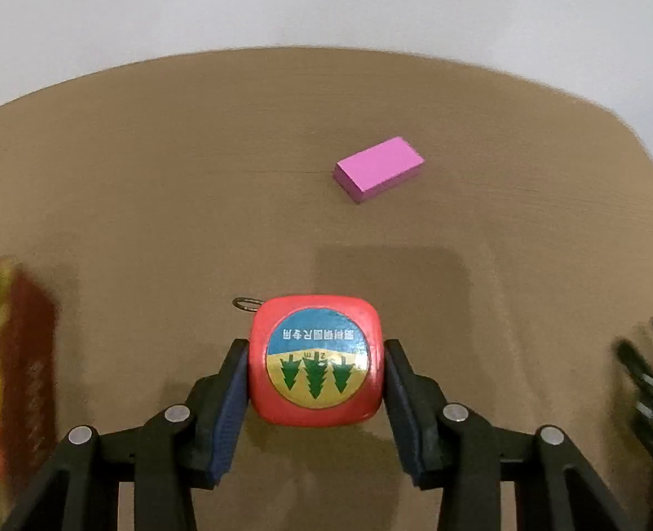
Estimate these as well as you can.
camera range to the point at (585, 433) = 17 centimetres
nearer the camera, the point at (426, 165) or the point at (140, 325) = the point at (140, 325)
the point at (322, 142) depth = 26 centimetres
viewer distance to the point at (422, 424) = 7 centimetres
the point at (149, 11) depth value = 25 centimetres
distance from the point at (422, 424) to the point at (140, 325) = 17 centimetres
